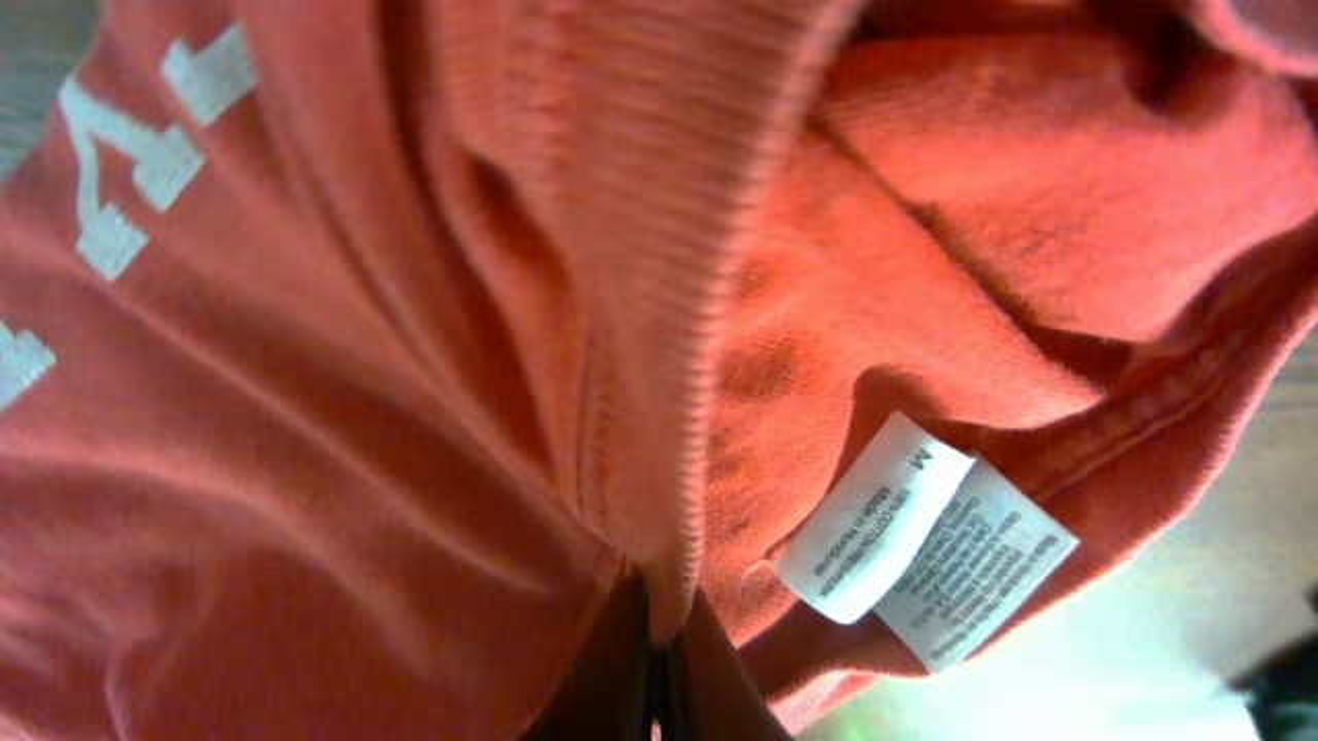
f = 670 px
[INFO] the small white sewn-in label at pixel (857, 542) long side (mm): 33
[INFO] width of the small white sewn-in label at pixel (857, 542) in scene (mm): 16
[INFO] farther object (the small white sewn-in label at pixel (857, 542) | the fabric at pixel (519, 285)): small white sewn-in label
